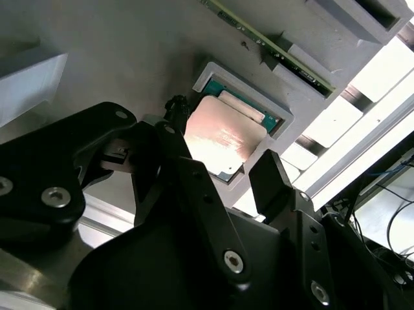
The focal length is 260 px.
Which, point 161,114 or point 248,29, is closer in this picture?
point 248,29

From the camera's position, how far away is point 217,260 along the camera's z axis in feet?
0.207

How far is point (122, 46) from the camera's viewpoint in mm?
137

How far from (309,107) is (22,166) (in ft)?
0.467

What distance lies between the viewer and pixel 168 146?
103 millimetres

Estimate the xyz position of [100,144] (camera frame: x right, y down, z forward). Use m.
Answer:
(-0.039, -0.003, 0.093)

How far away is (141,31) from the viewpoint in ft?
0.437

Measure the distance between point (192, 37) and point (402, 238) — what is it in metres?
1.573

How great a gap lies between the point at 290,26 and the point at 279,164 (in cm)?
7.1

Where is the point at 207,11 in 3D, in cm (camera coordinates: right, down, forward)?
(0.1, -7.1, 12.7)

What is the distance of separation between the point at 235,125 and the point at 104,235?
162 millimetres

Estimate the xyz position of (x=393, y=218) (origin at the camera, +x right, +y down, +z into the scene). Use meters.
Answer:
(0.868, 0.301, 1.172)

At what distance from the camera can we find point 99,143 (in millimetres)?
92

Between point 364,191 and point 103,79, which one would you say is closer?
point 103,79

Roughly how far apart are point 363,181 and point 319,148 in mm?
985

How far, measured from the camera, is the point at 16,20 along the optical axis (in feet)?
0.434

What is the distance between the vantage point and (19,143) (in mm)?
74

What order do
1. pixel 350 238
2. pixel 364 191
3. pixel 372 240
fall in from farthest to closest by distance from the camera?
pixel 372 240 → pixel 364 191 → pixel 350 238

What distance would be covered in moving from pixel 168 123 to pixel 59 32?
0.080 metres

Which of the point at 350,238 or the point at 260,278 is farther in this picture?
the point at 350,238

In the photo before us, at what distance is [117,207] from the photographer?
20.2cm

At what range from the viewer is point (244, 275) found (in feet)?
0.207

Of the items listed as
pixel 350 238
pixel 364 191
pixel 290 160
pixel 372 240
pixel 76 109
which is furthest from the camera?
pixel 372 240
